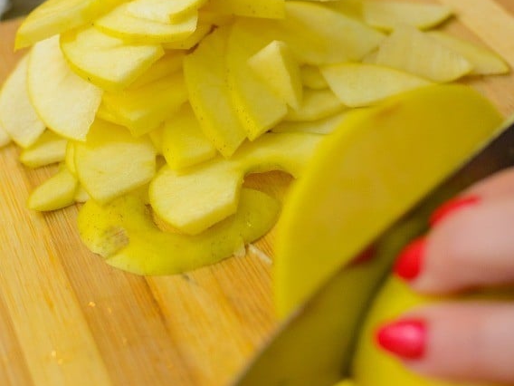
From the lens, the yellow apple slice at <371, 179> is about 318 millimeters away.
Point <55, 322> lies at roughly 368 millimeters from the camera.
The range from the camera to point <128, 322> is 368 millimeters.
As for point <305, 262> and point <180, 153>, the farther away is point <180, 153>.
